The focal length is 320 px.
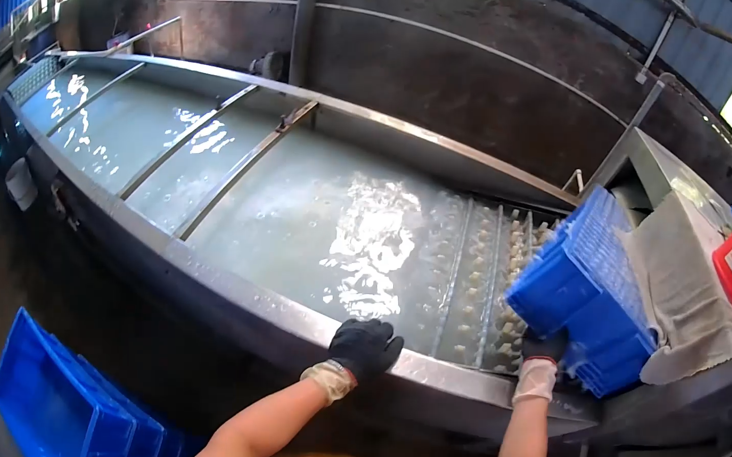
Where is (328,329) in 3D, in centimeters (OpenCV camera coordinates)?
(-6.8, 17.1, 51.8)

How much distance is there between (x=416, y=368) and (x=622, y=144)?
93.4 centimetres

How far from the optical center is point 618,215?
617 mm

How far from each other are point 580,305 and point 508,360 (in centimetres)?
24.5

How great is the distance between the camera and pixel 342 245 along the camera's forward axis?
80.6cm

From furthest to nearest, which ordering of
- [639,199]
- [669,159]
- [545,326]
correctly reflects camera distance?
[639,199], [669,159], [545,326]

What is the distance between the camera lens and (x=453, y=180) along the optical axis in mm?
987

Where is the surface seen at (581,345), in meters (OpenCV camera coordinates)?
(0.410, 0.232, 0.477)

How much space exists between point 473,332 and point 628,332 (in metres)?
0.357

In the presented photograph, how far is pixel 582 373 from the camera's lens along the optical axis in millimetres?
486

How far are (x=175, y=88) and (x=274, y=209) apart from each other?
3.007ft

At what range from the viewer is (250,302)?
0.536 metres

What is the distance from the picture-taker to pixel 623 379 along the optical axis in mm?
434

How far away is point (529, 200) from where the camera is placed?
37.03 inches

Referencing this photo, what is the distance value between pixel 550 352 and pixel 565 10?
2.689 metres

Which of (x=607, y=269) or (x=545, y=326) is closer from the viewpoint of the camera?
(x=607, y=269)

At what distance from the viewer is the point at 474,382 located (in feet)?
1.609

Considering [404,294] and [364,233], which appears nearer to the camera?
[404,294]

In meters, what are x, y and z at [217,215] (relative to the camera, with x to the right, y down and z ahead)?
(-0.413, -0.035, 0.800)

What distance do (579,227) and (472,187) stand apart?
1.605ft

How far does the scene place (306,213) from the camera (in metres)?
0.856

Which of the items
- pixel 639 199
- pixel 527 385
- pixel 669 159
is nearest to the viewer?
pixel 527 385
